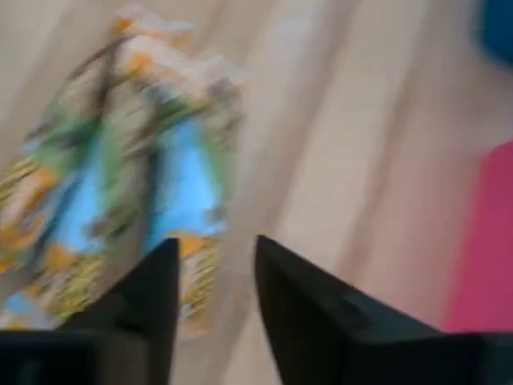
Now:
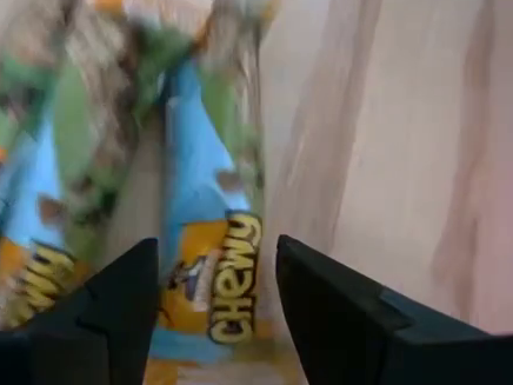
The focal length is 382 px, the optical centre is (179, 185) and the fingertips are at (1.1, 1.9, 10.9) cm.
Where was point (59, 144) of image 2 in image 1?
[98, 182]
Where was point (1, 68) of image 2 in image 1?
[57, 119]
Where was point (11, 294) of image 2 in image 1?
[60, 281]
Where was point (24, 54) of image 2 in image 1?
[74, 110]
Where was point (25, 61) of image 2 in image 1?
[75, 116]
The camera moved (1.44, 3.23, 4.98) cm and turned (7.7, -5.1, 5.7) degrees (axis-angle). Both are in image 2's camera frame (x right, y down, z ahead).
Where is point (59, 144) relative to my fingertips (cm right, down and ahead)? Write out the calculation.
In image 1: (98, 182)
Lens distortion: small
Corrected for the turn = (98, 182) rotated by (-7.7, 5.1, -5.7) degrees = (135, 240)
Disparity in y = 240 - 144 = 96 px
Pixels from centre = 240 - 185 = 55 px
Depth = (focal length * move down - pixels from centre * move ahead) / disparity = (382 * 3.23 - 55 * 4.98) / 96 = (1233.86 - 273.9) / 96 = 959.96 / 96 = 10.0 cm
Right of the camera = (x - centre x) * depth / focal length = (59 - 179) * 10.0 / 382 = -3.1 cm
Down from the camera = (y - centre y) * depth / focal length = (144 - 185) * 10.0 / 382 = -1.1 cm
From the fingertips = (right, down, depth) - fingertips = (-3.1, -1.1, 10.0) - (1.1, 1.9, 10.9) = (-4.2, -3.0, -0.9) cm
Would the fingertips close on that exact spot? no
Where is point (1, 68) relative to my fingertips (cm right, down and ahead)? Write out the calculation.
In image 1: (57, 119)
Lens distortion: small
Corrected for the turn = (57, 119) rotated by (-7.7, 5.1, -5.7) degrees = (92, 182)
Disparity in y = 182 - 68 = 114 px
Pixels from centre = 182 - 185 = -3 px
Depth = (focal length * move down - pixels from centre * move ahead) / disparity = (382 * 3.23 - (-3) * 4.98) / 114 = (1233.86 - (-14.94)) / 114 = 1248.8 / 114 = 11.0 cm
Right of the camera = (x - centre x) * depth / focal length = (1 - 179) * 11.0 / 382 = -5.1 cm
Down from the camera = (y - centre y) * depth / focal length = (68 - 185) * 11.0 / 382 = -3.4 cm
From the fingertips = (right, down, depth) - fingertips = (-5.1, -3.4, 11.0) - (1.1, 1.9, 10.9) = (-6.2, -5.3, 0.1) cm
Would the fingertips close on that exact spot? no
